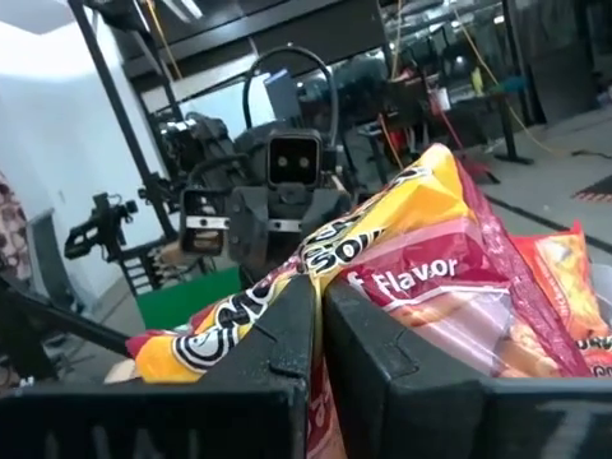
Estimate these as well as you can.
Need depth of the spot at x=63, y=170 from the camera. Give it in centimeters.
In camera coordinates, the spot at x=63, y=170 has a depth of 342 centimeters.
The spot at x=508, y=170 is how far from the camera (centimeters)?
Relative to the camera, the spot at x=508, y=170 sits at a depth of 407 centimeters.
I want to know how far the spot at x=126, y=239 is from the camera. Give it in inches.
Measured from the camera, the spot at x=126, y=239 is 73 inches away.
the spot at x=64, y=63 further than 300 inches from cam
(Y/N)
N
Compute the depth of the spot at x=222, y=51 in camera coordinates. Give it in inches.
The distance between the lens and the spot at x=222, y=51 is 152 inches.
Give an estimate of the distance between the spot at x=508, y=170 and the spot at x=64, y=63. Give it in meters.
Measured in 3D, the distance from the spot at x=508, y=170 to the spot at x=64, y=63 is 4.31 meters.
